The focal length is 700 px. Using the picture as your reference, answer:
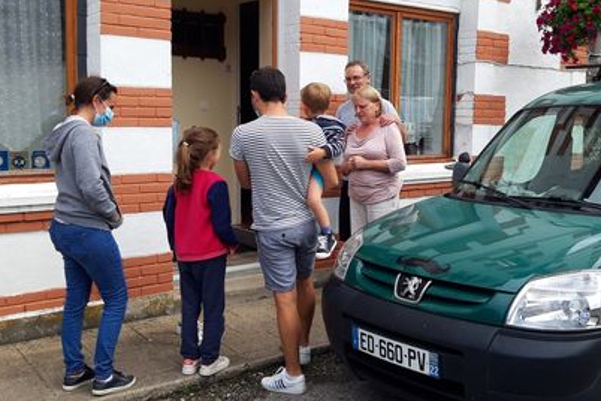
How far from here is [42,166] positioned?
17.3ft

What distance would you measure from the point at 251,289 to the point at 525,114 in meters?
2.80

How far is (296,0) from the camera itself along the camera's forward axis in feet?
20.2

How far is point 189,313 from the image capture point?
14.4ft

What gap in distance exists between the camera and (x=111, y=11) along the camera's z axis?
16.7 feet

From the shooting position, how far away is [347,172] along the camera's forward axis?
5.45 m

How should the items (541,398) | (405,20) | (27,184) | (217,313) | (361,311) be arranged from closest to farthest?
(541,398) → (361,311) → (217,313) → (27,184) → (405,20)

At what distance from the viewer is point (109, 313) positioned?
411 cm

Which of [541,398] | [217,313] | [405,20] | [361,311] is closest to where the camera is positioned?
[541,398]

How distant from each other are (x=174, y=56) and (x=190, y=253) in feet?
12.6

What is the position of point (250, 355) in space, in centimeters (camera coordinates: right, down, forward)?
(-33, 103, 476)

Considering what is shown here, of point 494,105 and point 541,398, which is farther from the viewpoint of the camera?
point 494,105

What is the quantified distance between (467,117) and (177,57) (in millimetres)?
3238

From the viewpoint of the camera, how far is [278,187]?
13.4ft

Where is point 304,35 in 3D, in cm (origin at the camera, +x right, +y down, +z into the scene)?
(3, -146, 620)

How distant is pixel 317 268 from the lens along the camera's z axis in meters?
6.72

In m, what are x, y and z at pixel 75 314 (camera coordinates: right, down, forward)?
(-1.29, 0.65, 4.17)

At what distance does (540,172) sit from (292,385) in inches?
76.8

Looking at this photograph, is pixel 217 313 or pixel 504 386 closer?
pixel 504 386

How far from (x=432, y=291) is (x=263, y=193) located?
1248 mm

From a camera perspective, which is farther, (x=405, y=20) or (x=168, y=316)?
(x=405, y=20)

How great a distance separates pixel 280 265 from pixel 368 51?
365 cm

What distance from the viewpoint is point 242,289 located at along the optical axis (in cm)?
613
